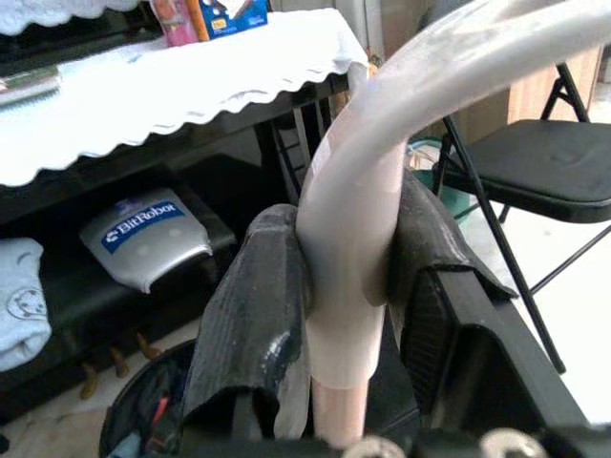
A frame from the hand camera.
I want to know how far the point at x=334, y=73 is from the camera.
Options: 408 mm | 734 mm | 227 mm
734 mm
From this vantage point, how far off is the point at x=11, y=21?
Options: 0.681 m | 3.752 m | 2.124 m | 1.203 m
0.681 m
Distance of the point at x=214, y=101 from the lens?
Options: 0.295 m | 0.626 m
0.626 m
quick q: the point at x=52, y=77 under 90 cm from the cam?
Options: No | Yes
Yes
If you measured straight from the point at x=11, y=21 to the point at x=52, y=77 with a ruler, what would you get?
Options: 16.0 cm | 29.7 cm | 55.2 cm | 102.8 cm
29.7 cm
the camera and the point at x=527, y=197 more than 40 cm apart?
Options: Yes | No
Yes
